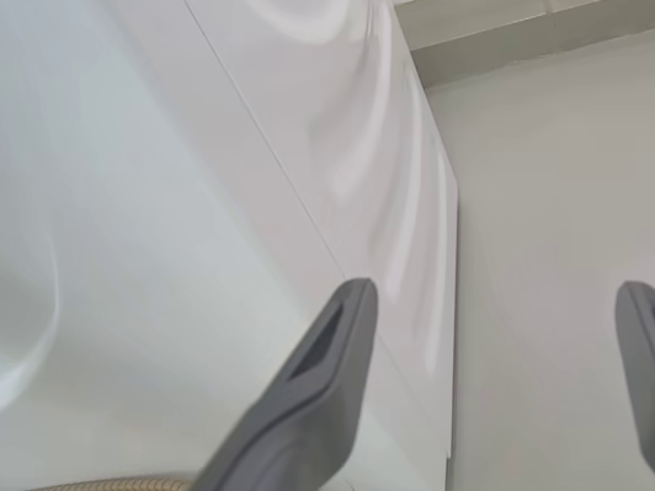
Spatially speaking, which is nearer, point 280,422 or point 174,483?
point 280,422

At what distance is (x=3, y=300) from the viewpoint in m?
0.388

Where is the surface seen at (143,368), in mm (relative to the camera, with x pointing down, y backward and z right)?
(71, -380, -102)

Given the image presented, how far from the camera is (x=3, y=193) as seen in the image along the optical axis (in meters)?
0.330

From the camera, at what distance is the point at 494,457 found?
1.633 ft

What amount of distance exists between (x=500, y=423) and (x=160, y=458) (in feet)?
0.886

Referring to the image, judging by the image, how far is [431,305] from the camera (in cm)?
54.3

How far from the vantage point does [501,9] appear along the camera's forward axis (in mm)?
1021

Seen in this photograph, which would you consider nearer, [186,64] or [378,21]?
[186,64]

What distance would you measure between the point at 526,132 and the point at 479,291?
315 millimetres

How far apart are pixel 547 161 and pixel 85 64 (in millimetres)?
643

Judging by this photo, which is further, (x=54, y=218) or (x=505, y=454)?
(x=505, y=454)

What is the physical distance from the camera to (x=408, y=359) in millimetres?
450

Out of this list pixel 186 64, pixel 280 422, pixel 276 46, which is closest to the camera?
pixel 280 422

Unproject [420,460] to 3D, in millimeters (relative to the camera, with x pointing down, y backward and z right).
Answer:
(156, -434, 65)

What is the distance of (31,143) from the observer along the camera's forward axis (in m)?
0.286

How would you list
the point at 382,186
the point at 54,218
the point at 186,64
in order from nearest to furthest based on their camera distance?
the point at 186,64 → the point at 54,218 → the point at 382,186

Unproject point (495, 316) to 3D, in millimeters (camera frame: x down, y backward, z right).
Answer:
(75, -611, 171)

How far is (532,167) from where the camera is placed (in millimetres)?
774

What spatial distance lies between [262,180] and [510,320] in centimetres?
37.4

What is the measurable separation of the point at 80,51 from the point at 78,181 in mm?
64

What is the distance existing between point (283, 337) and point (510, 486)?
0.844ft

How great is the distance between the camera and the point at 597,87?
852mm
